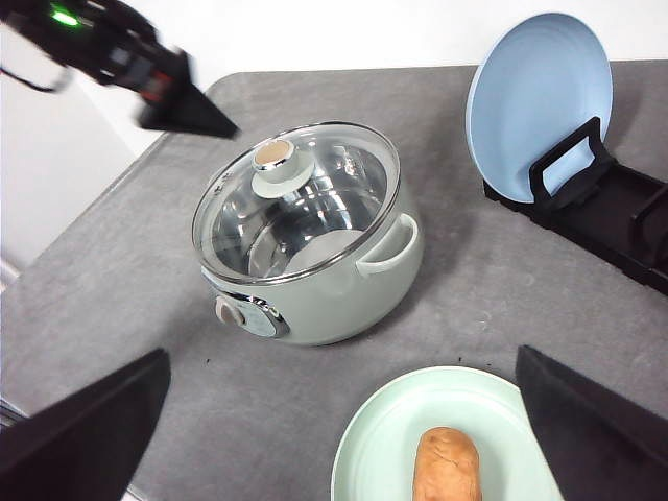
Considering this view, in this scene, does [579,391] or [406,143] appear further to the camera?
[406,143]

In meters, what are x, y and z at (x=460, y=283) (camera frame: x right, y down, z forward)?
(0.132, 0.039, 0.531)

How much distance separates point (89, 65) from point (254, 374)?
346 mm

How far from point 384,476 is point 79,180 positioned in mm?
1480

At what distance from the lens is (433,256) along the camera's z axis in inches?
22.36

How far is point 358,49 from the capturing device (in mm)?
903

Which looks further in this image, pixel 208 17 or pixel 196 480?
pixel 208 17

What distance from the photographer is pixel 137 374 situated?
10.6 cm

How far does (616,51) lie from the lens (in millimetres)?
694

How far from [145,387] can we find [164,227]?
0.73 meters

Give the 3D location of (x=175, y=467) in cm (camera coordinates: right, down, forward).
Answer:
(-17.5, 22.8, 49.6)

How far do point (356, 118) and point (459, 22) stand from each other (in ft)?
0.74

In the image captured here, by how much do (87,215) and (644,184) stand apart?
0.89m

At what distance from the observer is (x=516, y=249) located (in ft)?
1.76

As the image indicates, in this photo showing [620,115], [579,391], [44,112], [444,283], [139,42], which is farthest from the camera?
[44,112]

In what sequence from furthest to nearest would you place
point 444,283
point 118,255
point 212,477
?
point 118,255
point 444,283
point 212,477

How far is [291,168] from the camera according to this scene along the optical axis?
466mm

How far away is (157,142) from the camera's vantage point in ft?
3.25

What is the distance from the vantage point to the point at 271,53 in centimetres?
101.0

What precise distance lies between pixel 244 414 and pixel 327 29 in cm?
71.7

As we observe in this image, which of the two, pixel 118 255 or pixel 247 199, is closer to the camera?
pixel 247 199

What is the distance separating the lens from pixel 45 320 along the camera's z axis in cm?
71.9

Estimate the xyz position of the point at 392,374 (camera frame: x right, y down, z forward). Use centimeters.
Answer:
(5.1, 12.9, 48.6)
